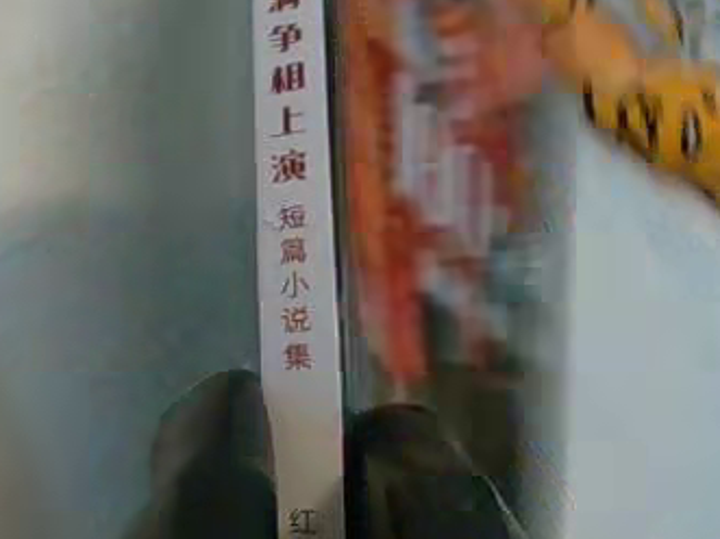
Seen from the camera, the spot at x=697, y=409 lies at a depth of 445 mm.
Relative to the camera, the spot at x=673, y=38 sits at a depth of 649 mm.
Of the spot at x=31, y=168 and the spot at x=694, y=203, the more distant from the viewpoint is the spot at x=694, y=203.
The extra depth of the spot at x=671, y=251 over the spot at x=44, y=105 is 209 mm.
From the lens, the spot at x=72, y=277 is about 272 mm away.
